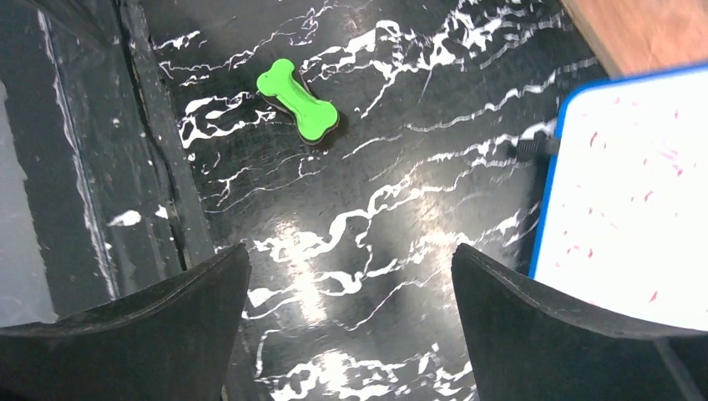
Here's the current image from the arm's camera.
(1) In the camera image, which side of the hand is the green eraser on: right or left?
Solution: Left
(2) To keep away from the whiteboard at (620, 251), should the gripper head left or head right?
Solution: Left
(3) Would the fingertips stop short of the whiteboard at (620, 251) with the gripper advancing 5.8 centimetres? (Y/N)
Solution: N
